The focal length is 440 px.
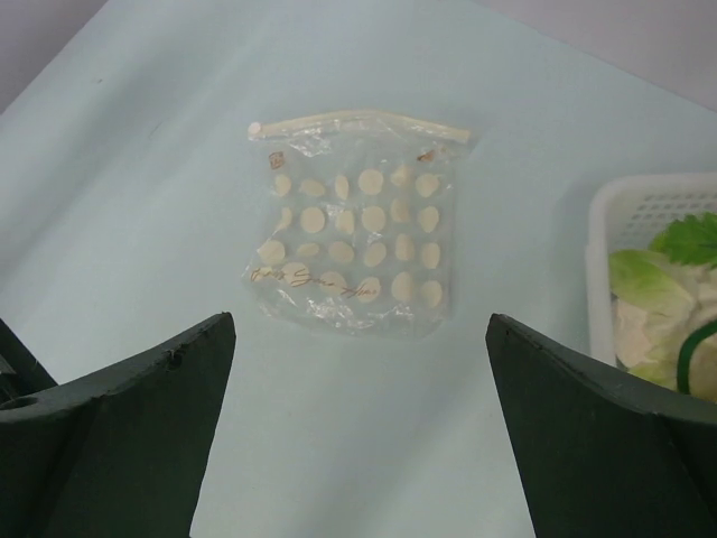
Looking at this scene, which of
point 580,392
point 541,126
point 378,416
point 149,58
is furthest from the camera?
point 149,58

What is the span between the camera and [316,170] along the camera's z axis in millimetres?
552

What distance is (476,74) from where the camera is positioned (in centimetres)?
55.7

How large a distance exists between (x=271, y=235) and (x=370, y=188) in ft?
0.436

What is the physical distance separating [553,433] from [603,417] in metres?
0.023

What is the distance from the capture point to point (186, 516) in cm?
11.2

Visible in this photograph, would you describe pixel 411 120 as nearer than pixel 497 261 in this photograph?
No

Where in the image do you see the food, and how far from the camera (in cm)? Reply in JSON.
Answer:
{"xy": [655, 297], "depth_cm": 34.0}

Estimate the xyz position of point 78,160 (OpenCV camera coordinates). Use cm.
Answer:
(-39.8, -15.0, 61.6)

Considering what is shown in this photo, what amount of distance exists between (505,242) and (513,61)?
24.4cm

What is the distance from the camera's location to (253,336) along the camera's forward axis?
0.509m

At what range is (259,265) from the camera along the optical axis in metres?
0.530

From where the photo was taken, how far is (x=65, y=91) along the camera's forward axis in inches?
25.77

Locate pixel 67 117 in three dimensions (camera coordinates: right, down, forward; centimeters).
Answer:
(-43.0, -22.0, 64.0)

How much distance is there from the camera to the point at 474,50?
22.29 inches

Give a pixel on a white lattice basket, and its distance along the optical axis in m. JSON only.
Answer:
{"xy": [599, 269], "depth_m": 0.372}

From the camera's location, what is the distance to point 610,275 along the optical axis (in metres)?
0.375

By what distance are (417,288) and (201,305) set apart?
25.9 centimetres

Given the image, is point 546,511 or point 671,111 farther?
point 671,111
